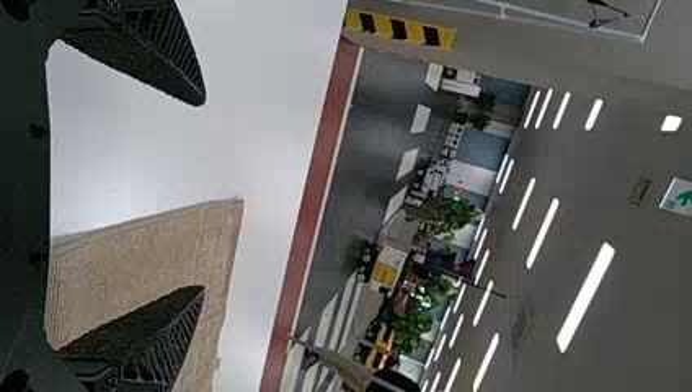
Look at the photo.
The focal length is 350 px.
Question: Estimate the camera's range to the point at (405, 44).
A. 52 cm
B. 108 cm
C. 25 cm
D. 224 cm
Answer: D

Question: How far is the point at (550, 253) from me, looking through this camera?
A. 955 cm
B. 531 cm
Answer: B

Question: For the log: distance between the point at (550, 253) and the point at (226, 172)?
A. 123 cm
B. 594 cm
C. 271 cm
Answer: B

